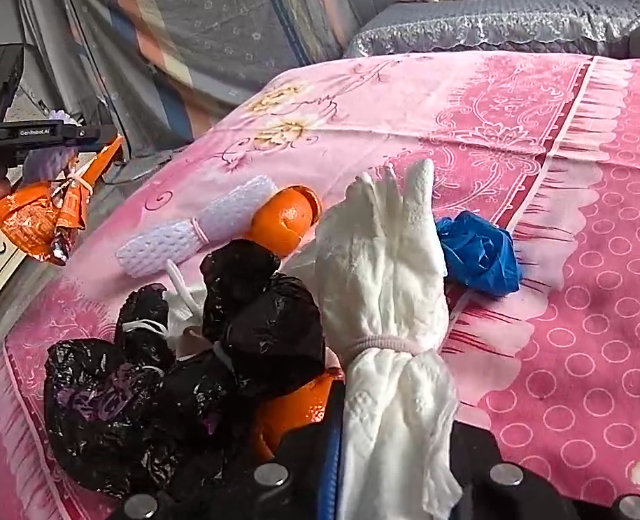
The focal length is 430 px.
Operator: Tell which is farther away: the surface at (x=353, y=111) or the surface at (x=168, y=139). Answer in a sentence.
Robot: The surface at (x=168, y=139) lies farther out.
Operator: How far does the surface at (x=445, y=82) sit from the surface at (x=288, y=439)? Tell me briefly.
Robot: Best guess: 45.9 centimeters.
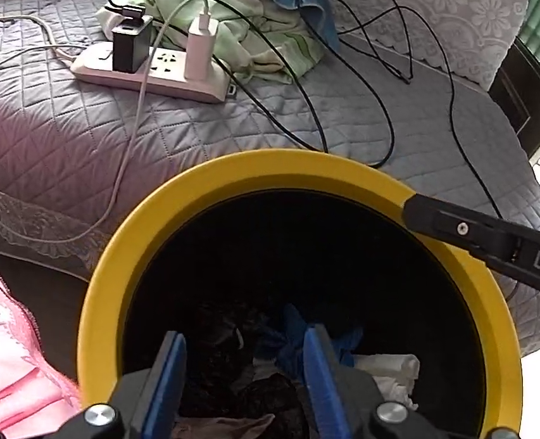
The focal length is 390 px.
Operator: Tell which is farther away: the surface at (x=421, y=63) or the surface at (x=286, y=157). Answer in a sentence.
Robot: The surface at (x=421, y=63) lies farther out.
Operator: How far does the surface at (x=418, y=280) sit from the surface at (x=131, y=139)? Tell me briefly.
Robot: Best guess: 30.4 centimeters.
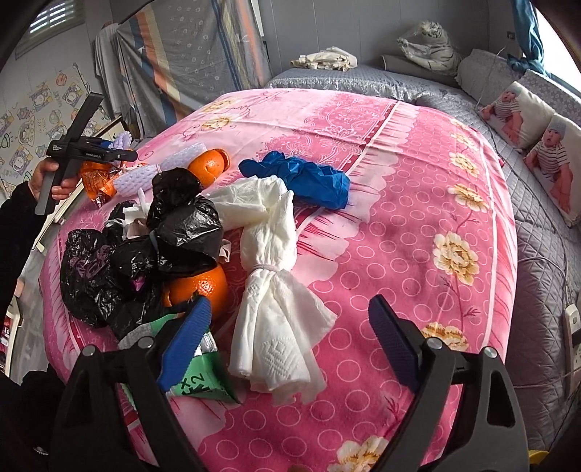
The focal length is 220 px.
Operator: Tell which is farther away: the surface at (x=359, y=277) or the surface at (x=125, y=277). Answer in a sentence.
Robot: The surface at (x=359, y=277) lies farther out.
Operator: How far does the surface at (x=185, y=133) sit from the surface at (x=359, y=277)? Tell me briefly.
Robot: Best guess: 45.3 centimeters.
